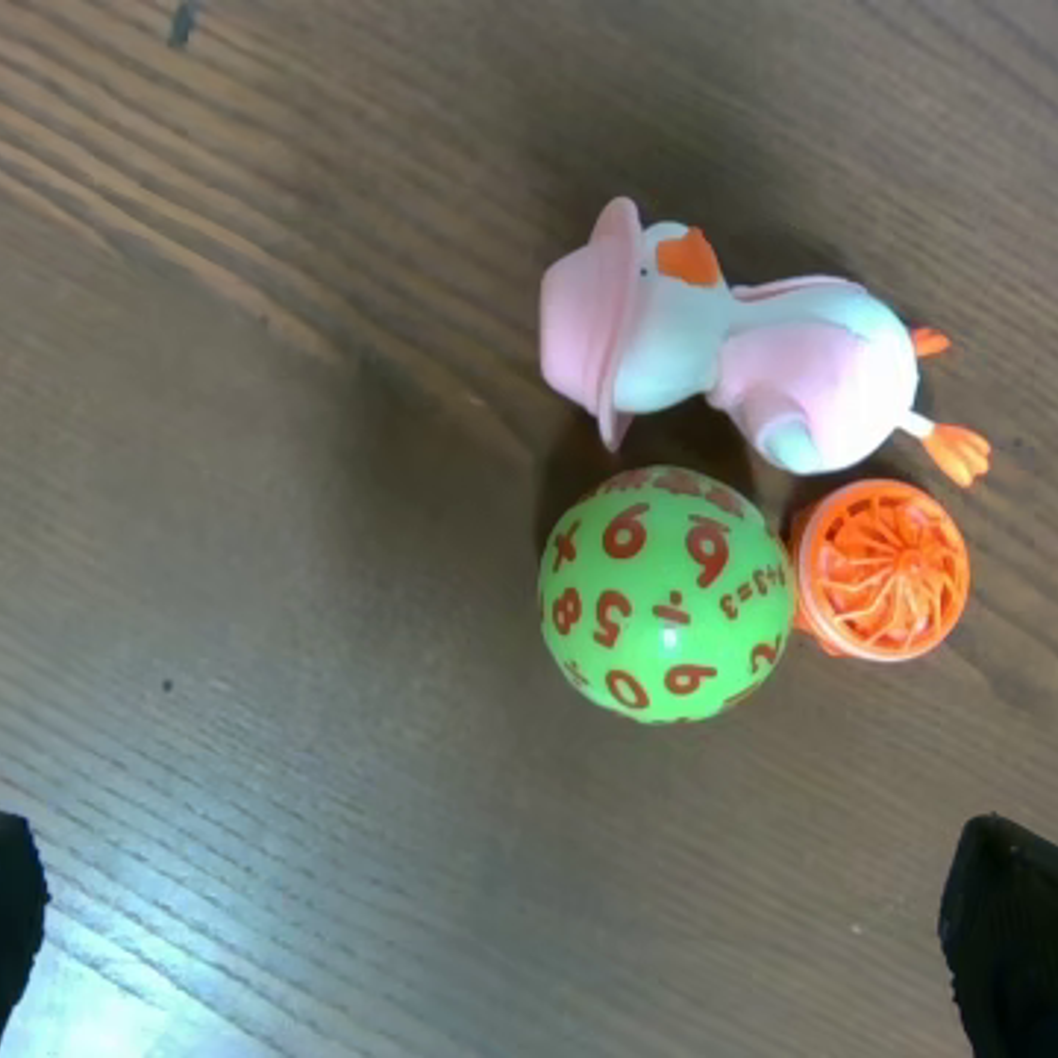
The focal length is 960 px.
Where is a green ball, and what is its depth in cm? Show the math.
Pixel: (668, 592)
Edges: (539, 595), (792, 595)
Size in the image = 792 - 539 = 253 px
Physical size ≈ 6.1 cm
Depth = focal length · physical size / size in the image = 960 · 6.1 / 253 = 23.1 cm
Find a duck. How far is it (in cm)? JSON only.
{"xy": [794, 351], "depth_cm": 24.9}
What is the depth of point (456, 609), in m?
0.278
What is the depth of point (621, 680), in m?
0.229
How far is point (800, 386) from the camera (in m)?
0.249
